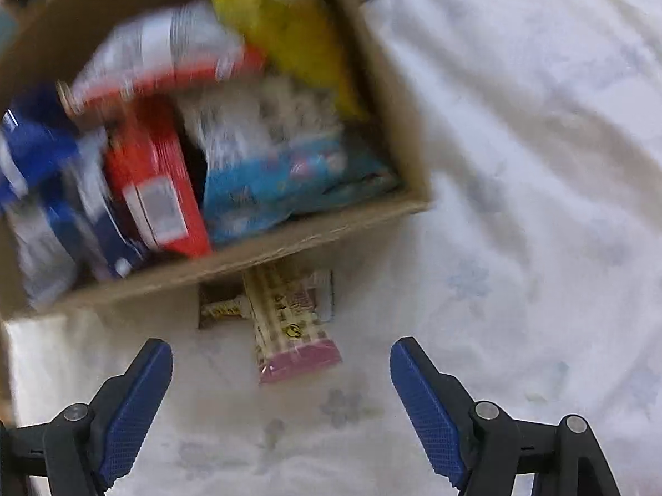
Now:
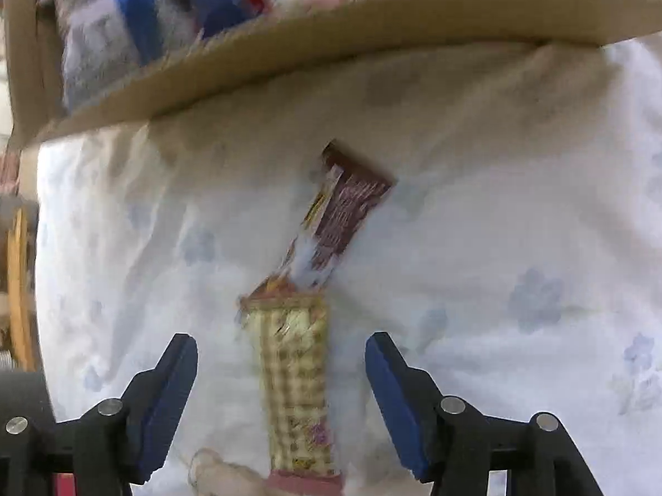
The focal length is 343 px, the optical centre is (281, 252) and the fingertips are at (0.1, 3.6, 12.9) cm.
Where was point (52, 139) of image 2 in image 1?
[25, 319]
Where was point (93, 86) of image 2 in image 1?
[45, 282]
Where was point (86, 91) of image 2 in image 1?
[41, 285]
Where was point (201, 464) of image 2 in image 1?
out of view
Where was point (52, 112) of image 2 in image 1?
[20, 299]
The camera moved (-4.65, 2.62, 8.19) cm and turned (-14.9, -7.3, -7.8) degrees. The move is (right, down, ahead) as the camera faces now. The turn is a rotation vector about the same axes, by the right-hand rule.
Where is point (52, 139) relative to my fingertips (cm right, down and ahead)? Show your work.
Match in image 1: (25, 319)
Lens distortion: too large to triangulate
Depth by eye ~ 14.5 cm
Right of the camera ~ -12.1 cm
Down from the camera ~ -6.0 cm
From the fingertips = (right, down, depth) - fingertips = (-12.1, -6.0, 14.5) - (0.1, 3.6, 12.9) = (-12.2, -9.6, 1.6) cm
Would closing now pinch that exact spot? no
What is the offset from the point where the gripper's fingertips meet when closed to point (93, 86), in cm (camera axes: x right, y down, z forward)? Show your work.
Match in image 1: (45, 282)
Lens distortion: too large to triangulate
Depth by eye ~ 13.9 cm
Right of the camera ~ -9.5 cm
Down from the camera ~ -8.4 cm
From the fingertips = (right, down, depth) - fingertips = (-9.5, -8.4, 13.9) - (0.1, 3.6, 12.9) = (-9.6, -12.0, 1.0) cm
Would closing now pinch that exact spot? no
